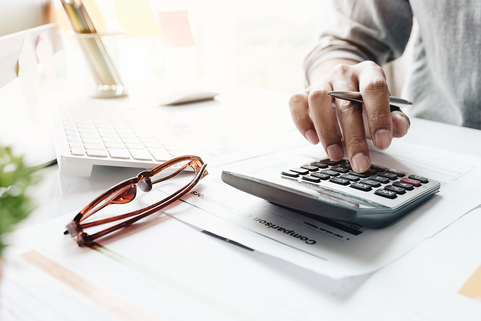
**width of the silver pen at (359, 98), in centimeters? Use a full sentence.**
Side to side, the width of the silver pen at (359, 98) is about 1.1 cm.

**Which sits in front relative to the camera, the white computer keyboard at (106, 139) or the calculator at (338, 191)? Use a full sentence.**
Between the white computer keyboard at (106, 139) and the calculator at (338, 191), the lens is nearest to the calculator.

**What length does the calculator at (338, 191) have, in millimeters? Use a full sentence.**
The maximum extent of the calculator at (338, 191) is roughly 182 mm.

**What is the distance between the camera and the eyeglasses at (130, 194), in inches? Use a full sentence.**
In this image, the depth of the eyeglasses at (130, 194) is roughly 17.0 in.

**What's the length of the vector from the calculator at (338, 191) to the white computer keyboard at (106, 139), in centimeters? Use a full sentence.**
As the crow flies, the calculator at (338, 191) to the white computer keyboard at (106, 139) is 27.4 cm.

